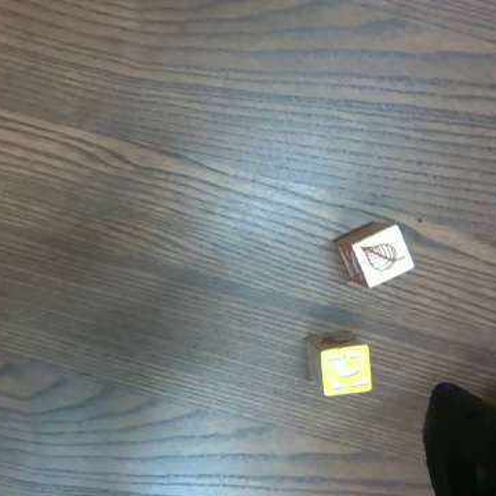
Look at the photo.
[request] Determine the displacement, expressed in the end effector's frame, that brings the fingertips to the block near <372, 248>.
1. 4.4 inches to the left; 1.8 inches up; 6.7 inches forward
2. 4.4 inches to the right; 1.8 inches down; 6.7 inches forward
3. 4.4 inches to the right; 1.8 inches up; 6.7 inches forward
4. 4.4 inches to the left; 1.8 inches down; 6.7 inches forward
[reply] 2
